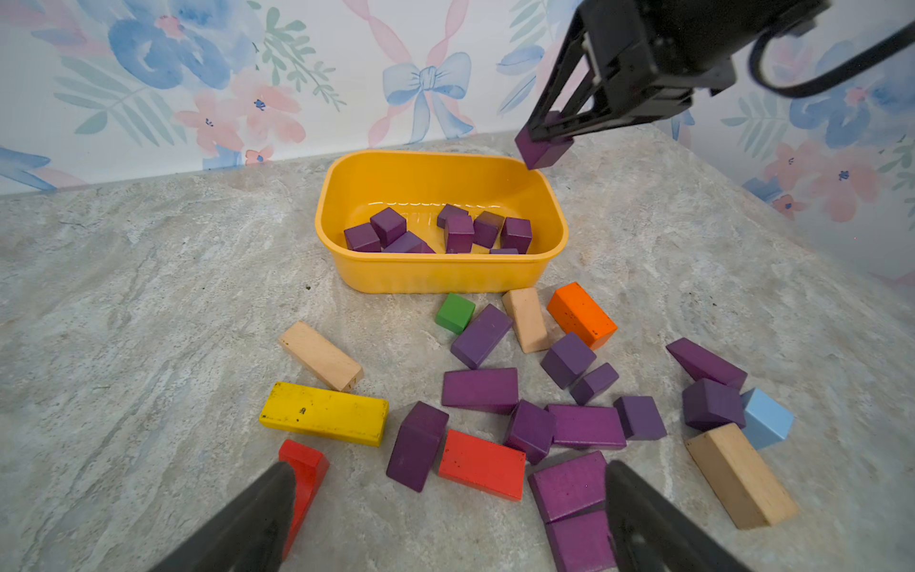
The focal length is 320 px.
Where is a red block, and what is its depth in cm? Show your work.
Location: (482, 463)
Opposite edges: (442, 452), (523, 478)
Size in pixels = sqrt((523 - 442)^2 + (478 - 452)^2) = 85 px
Actual size ≈ 6.0 cm
Distance from the camera = focal length * actual size / size in pixels = 320 * 6.0 / 85 = 22.6 cm
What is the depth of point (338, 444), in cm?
24.2
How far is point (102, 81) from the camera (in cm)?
35.2
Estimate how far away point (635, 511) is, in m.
0.08
